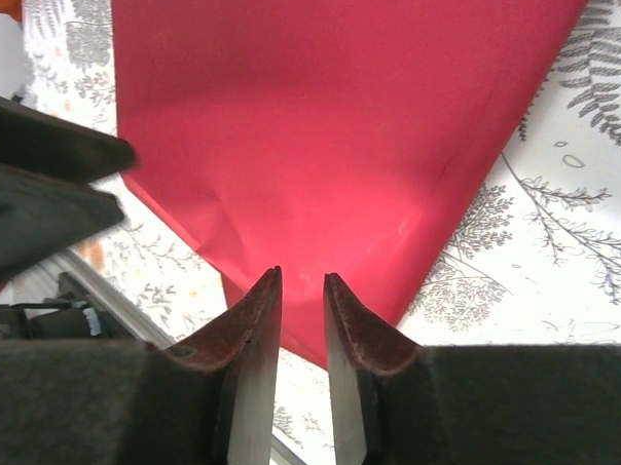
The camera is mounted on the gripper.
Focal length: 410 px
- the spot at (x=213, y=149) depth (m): 0.240
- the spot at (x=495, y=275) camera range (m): 0.204
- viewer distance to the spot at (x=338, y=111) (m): 0.206
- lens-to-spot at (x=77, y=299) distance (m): 0.518
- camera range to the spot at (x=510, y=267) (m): 0.199
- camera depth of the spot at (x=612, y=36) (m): 0.163
